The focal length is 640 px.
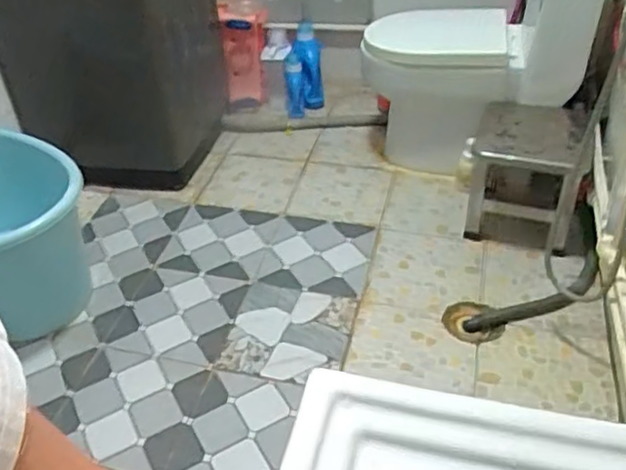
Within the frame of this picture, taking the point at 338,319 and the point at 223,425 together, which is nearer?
the point at 223,425

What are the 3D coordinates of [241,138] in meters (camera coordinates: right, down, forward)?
(-0.288, -0.383, 2.505)

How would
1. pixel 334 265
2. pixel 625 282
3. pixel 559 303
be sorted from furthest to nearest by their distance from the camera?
pixel 334 265 → pixel 559 303 → pixel 625 282

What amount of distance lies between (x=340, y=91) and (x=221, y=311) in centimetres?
123.0

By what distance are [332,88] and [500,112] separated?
87.2cm

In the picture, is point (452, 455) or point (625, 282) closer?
point (452, 455)

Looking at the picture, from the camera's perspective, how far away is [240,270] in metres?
1.872

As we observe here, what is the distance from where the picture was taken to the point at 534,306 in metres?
1.681

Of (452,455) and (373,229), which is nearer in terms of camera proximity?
(452,455)

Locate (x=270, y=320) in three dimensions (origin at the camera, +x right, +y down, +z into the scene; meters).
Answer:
(-0.117, 0.224, 1.707)

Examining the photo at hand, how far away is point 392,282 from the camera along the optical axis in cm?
179.7

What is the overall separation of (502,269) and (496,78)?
1.873 feet

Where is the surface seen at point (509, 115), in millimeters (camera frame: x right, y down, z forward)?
(577, -358, 1918)

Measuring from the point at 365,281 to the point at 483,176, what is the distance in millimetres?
611

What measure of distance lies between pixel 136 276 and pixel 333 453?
1487mm

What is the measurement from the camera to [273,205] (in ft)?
6.899

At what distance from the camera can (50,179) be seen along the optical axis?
5.481ft

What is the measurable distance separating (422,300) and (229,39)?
1405 millimetres

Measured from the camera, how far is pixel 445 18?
2.058 m

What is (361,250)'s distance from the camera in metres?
1.891

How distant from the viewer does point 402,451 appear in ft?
1.627

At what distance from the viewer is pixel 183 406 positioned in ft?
4.951

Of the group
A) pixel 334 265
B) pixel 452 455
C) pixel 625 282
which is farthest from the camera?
pixel 334 265
